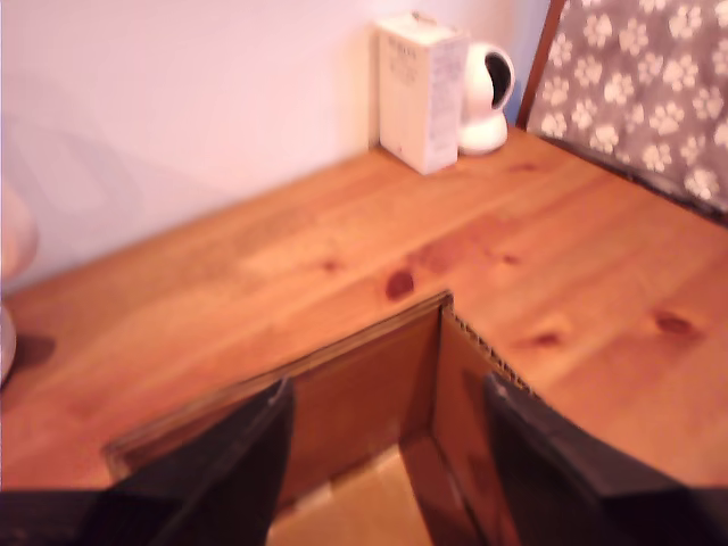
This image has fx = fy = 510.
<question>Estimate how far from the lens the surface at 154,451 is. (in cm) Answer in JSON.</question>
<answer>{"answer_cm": 19.8}</answer>
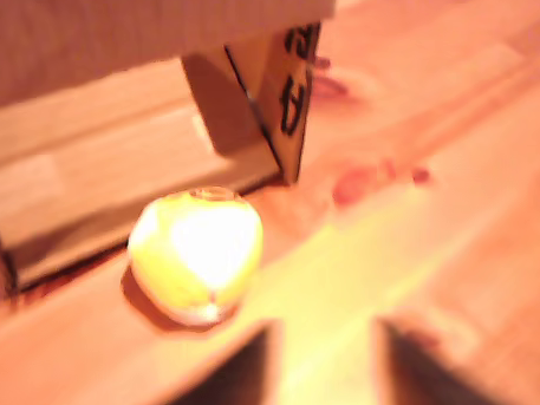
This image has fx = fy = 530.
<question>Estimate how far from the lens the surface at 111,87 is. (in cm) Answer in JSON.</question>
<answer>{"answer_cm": 26.1}</answer>
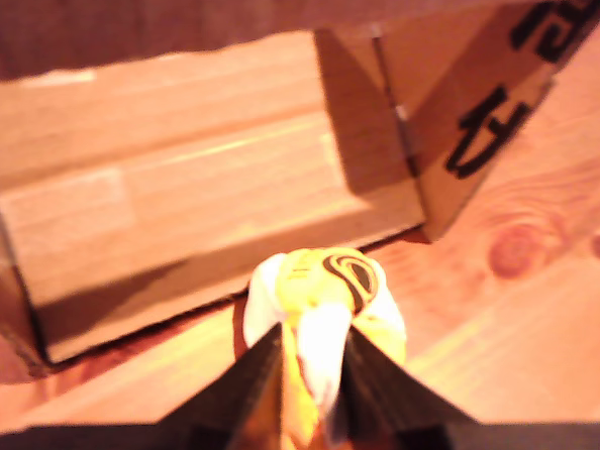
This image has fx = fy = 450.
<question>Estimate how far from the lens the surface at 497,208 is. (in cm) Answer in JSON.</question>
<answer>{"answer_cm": 19.6}</answer>
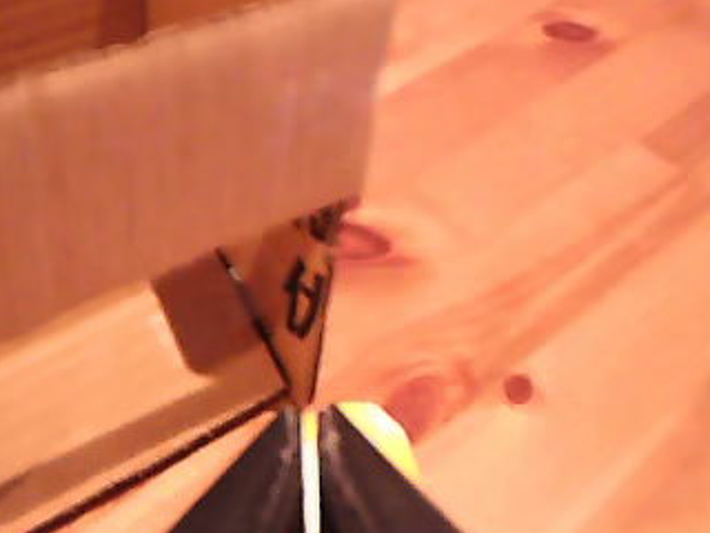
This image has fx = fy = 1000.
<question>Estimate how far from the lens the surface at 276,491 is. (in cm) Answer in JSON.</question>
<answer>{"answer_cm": 10.4}</answer>
